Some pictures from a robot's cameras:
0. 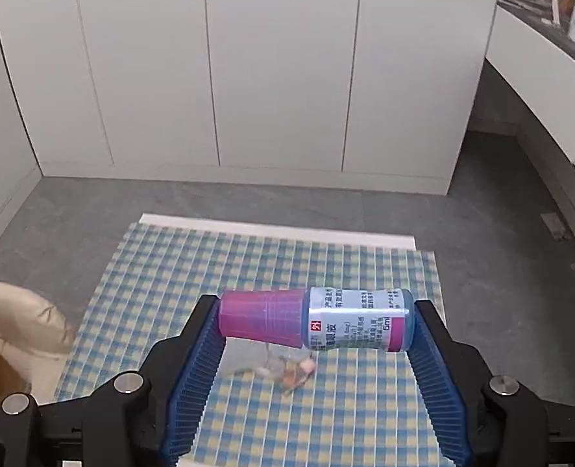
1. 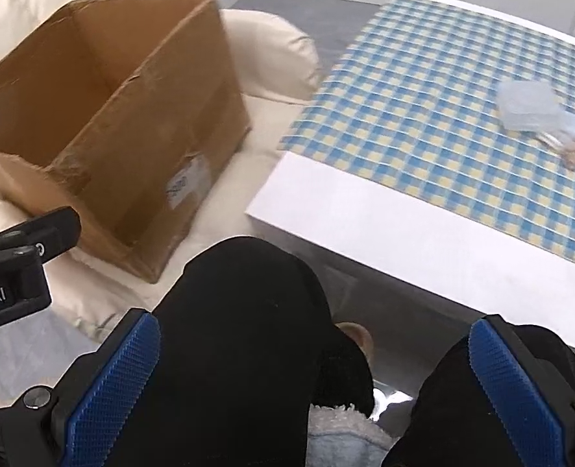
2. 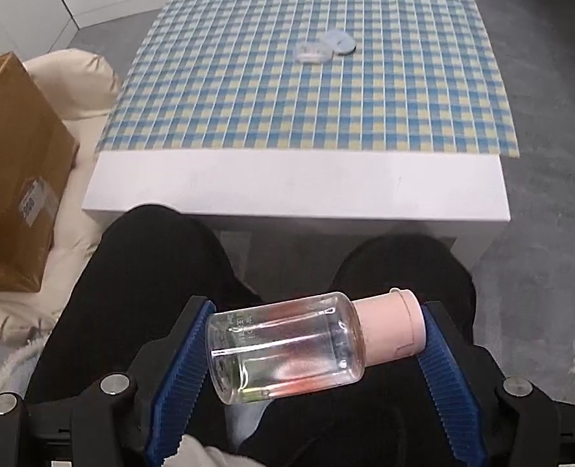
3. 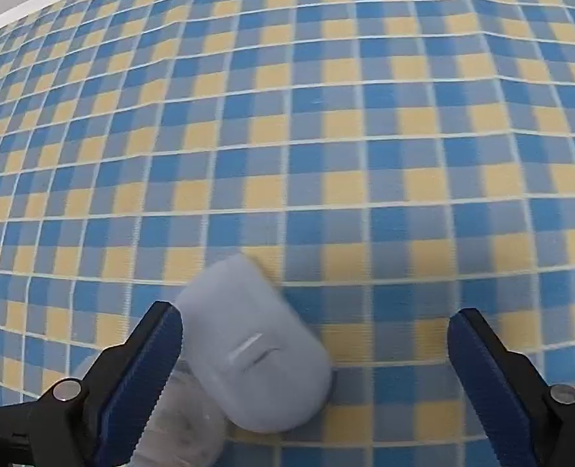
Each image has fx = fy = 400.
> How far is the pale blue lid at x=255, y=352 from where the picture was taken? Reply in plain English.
The pale blue lid at x=255, y=352 lies at roughly 111mm from the camera.
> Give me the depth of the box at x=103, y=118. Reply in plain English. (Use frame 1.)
Along the camera's viewing axis, the box at x=103, y=118 is 306mm out.
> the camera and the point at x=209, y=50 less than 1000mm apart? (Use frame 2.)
yep
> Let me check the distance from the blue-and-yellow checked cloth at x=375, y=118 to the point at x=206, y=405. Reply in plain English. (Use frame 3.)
The distance of the blue-and-yellow checked cloth at x=375, y=118 from the point at x=206, y=405 is about 111mm.
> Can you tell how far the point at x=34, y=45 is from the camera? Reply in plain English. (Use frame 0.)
The z-distance from the camera to the point at x=34, y=45 is 1154mm.
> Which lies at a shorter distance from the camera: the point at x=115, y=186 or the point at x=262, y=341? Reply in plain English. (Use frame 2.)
Looking at the point at x=115, y=186 and the point at x=262, y=341, what sits nearer the lens is the point at x=262, y=341.
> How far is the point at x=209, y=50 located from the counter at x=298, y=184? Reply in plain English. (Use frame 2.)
In the real scene, the point at x=209, y=50 and the counter at x=298, y=184 are separated by 302mm, point to point.
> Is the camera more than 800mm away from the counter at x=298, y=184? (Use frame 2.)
nope
